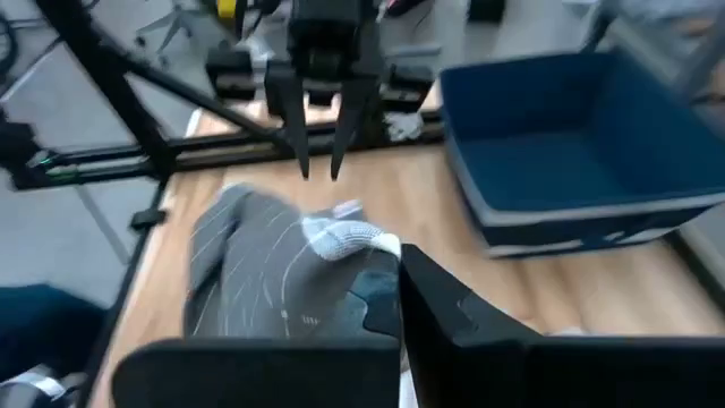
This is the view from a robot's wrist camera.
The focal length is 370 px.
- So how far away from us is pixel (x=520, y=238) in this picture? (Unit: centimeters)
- It's 42.6 cm away.
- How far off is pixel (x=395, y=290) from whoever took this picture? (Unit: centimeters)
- The depth is 7.8 cm.
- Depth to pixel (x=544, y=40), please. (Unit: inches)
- About 89.5 in.
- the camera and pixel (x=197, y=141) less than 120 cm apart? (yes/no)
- yes
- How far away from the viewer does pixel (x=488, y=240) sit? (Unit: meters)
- Estimated at 0.444 m.
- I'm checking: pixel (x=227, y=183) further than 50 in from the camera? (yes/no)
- no
